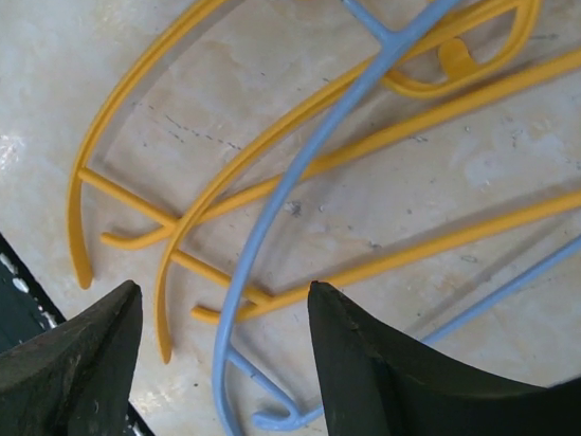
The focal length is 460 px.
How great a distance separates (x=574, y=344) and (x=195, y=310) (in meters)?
0.187

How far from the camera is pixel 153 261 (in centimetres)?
25.1

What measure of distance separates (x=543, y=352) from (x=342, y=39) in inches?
6.82

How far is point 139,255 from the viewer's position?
0.252 m

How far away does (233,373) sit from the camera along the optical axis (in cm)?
26.4

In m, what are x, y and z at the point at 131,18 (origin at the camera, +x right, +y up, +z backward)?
(-0.078, 0.098, -0.217)

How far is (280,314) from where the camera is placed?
9.74 inches

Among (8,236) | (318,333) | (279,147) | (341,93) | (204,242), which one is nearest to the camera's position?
(318,333)

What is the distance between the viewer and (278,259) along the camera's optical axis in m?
0.238

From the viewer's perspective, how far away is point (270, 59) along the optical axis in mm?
212

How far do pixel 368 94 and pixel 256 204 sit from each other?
0.074 metres

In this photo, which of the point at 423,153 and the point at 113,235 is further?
the point at 113,235

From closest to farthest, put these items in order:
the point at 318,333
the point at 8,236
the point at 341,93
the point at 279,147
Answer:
the point at 318,333
the point at 341,93
the point at 279,147
the point at 8,236

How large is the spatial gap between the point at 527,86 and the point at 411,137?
48mm

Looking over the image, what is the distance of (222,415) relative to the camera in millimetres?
260

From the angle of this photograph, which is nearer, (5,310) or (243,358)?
(243,358)

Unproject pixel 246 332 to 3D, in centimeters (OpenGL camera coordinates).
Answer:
(-2.6, -6.4, -25.4)

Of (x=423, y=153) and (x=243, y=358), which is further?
(x=243, y=358)

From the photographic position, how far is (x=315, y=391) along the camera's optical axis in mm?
256

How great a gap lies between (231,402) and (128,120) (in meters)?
0.173

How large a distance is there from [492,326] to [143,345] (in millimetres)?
192

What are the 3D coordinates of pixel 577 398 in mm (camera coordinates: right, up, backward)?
(25, -16, -42)

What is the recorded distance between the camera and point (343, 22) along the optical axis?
202 millimetres
